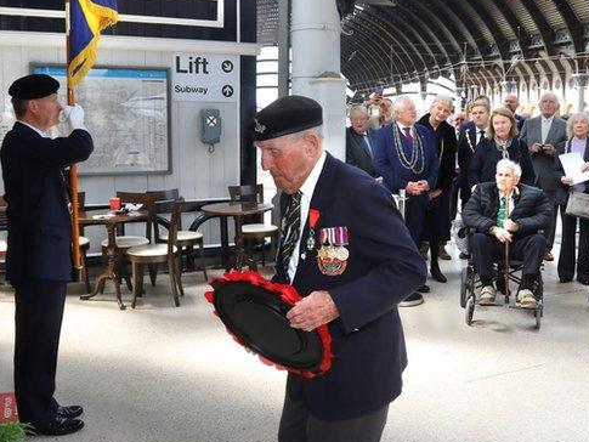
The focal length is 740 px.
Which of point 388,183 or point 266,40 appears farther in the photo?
point 266,40

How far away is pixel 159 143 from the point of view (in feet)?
24.4

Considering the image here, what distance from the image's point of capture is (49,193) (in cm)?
330

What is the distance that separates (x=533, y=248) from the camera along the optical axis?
18.1ft

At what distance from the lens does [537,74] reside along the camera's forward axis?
25916 millimetres

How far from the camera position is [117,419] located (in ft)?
12.4

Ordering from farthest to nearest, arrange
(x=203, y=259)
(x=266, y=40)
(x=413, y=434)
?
(x=266, y=40)
(x=203, y=259)
(x=413, y=434)

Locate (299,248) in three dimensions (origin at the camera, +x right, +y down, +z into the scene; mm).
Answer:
(14, 78, 2102)

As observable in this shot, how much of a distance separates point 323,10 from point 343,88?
641 millimetres

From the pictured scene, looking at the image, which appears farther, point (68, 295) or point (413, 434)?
point (68, 295)

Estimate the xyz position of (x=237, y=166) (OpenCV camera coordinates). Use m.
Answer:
(-0.60, -0.57, 7.86)

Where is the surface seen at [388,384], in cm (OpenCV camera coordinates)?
(26, 46, 207)

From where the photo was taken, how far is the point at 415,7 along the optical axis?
2897cm

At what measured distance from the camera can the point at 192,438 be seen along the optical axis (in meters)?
3.52

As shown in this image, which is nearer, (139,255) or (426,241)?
(139,255)

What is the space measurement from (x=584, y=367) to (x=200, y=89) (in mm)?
4582

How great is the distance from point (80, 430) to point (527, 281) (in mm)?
3406

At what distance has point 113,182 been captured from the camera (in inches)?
287

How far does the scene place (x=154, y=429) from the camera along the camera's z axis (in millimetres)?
3645

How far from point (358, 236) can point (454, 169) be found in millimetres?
5401

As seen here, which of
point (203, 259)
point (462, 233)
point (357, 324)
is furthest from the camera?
point (203, 259)

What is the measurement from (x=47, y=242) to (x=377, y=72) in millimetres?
37070

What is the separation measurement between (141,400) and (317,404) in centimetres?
225
